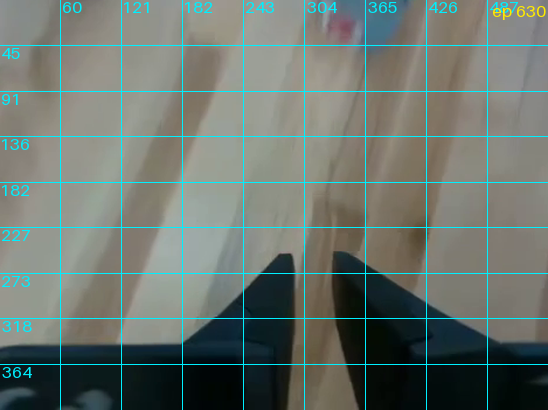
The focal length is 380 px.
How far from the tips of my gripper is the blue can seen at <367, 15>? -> 22.1 cm
